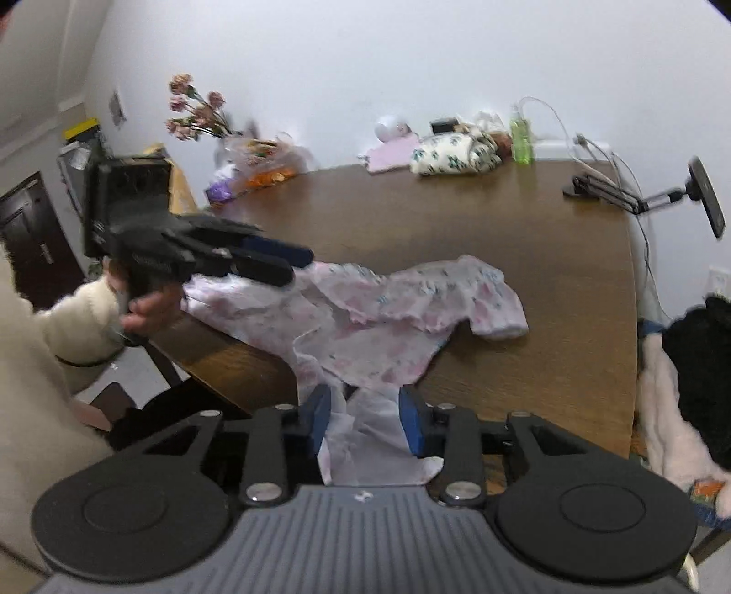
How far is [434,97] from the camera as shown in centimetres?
75.0

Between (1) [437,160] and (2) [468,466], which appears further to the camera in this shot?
(1) [437,160]

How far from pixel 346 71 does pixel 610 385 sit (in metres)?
1.061

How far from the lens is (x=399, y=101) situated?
81.7 cm

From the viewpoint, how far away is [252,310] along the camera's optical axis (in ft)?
1.057

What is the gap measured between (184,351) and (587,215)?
1.635ft

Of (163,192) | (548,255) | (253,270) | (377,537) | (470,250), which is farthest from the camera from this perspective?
(470,250)

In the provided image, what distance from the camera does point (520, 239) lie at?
33.7 centimetres

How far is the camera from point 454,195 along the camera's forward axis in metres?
0.532

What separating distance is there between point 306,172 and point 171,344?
995 millimetres

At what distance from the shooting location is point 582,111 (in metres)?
0.531

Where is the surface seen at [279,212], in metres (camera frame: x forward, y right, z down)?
(0.748, -0.201, -0.230)

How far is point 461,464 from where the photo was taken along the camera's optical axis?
0.066 m

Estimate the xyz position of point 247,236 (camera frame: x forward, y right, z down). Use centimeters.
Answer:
(21.8, -8.1, -5.1)

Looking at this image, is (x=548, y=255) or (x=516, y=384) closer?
(x=516, y=384)

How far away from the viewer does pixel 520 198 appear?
0.453 metres

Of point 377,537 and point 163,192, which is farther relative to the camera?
point 163,192

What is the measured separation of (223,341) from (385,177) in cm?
62.5

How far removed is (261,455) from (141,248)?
18.4 cm

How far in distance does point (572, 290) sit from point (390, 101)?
0.834 meters

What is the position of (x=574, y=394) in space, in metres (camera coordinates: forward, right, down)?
(0.160, 0.116, 0.046)

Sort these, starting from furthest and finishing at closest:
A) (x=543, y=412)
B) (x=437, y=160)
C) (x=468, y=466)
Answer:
1. (x=437, y=160)
2. (x=543, y=412)
3. (x=468, y=466)

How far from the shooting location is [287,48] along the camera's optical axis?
910 mm
